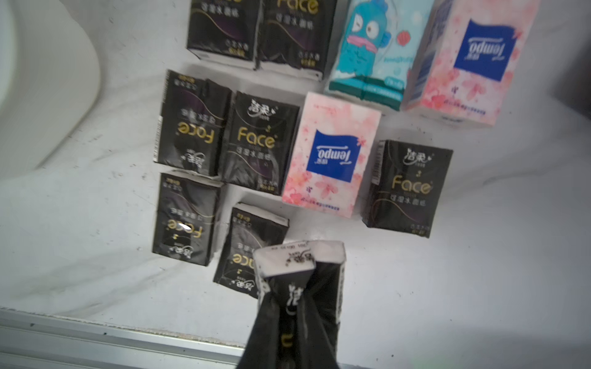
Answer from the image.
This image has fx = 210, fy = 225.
Query: Along the viewing direction, how far away is the surface at column 326, row 121?
Result: 14.0 centimeters.
Query: Along the viewing direction, how far away is the surface at column 315, row 207?
Result: 15.0 centimeters.
Query: Along the viewing direction, how far away is the pink pack at column 331, row 153?
Result: 14.3 centimeters.
Query: Along the viewing direction, how far away is the surface at column 170, row 335?
Result: 20.2 centimeters.
Query: Along the viewing direction, how far away is the black pack at column 242, row 251?
Result: 16.0 centimeters.
Query: Along the viewing direction, how far away is the surface at column 90, row 328?
Result: 20.3 centimeters.
Query: Determine whether the surface at column 433, row 106 or the surface at column 93, row 93 is closer to the camera.
Result: The surface at column 433, row 106.
